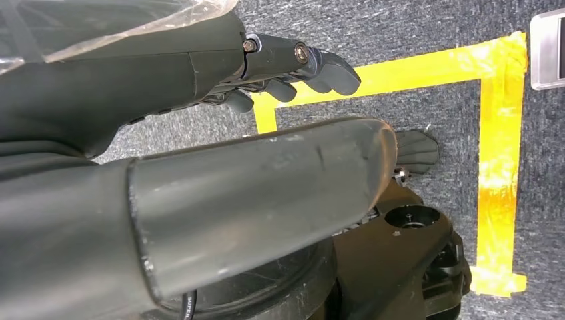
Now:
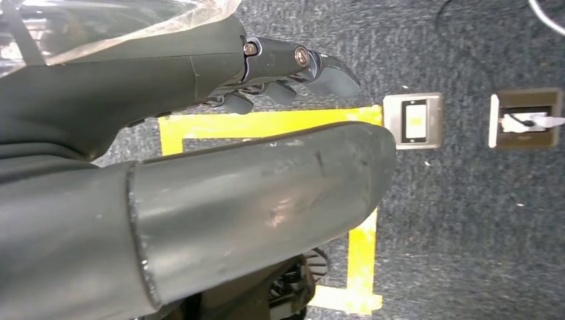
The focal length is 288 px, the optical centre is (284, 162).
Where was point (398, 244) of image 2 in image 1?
[553, 213]
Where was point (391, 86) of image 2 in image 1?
[542, 1]
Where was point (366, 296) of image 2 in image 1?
[504, 275]
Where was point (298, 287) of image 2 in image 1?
[453, 272]
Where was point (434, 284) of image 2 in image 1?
out of view
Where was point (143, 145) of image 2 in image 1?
[237, 119]
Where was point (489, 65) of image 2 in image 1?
out of view
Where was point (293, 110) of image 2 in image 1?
[398, 58]
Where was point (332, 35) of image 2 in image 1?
out of view
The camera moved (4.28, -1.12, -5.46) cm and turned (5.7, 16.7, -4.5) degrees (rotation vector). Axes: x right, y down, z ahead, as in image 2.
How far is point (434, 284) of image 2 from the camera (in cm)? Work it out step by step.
In image 1: out of view, so can't triangulate
Depth by eye ~ 67.7 cm
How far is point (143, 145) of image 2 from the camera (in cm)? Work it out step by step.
In image 1: (237, 119)
Lens distortion: small
With the camera's turn undone = (237, 119) rotated by (-5.7, -16.7, 4.5) degrees = (148, 138)
Parallax in y = 138 - 145 = -7 px, too small to triangulate
Depth by eye ~ 78.9 cm
